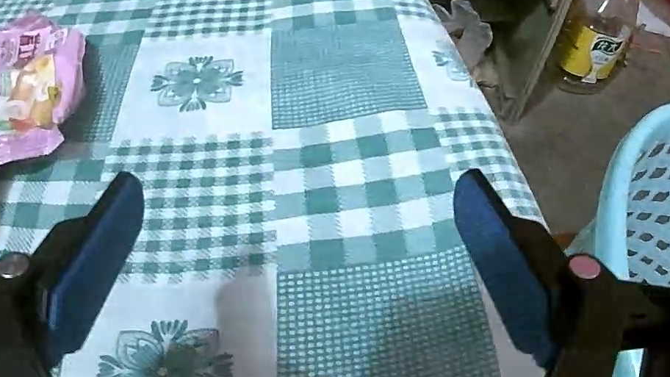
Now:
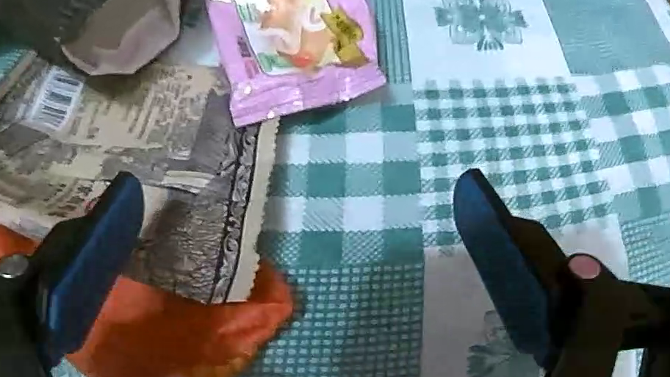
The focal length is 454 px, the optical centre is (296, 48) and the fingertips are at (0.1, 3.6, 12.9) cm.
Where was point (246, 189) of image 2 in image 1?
out of view
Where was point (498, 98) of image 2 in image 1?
[182, 154]
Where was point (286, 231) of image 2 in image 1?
out of view
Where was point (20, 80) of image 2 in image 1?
out of view
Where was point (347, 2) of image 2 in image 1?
[65, 77]
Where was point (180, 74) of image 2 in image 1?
out of view
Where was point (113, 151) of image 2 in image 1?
out of view
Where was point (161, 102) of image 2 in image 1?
out of view
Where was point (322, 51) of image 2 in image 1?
[39, 117]
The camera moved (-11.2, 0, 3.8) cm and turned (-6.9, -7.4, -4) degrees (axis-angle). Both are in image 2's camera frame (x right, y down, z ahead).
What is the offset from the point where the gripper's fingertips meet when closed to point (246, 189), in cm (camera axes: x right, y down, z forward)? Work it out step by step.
Match in image 1: out of view, so can't triangulate
Depth by eye ≈ 13.5 cm
Right of the camera = (x - centre x) * depth / focal length = (246 - 296) * 13.5 / 454 = -1.5 cm
Down from the camera = (y - centre y) * depth / focal length = (189 - 48) * 13.5 / 454 = 4.2 cm
From the fingertips = (right, down, depth) - fingertips = (-1.5, 4.2, 13.5) - (0.1, 3.6, 12.9) = (-1.6, 0.6, 0.6) cm
If I closed now, would that point be between the fingertips? yes
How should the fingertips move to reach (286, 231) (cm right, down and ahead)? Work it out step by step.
Match in image 1: out of view, so can't triangulate
Depth by eye ≈ 13.7 cm
Right of the camera ≈ -0.3 cm
Down from the camera ≈ 5.9 cm
From the fingertips = (right, down, depth) - fingertips = (-0.3, 5.9, 13.7) - (0.1, 3.6, 12.9) = (-0.4, 2.3, 0.8) cm
If I closed now, would that point be between the fingertips? no
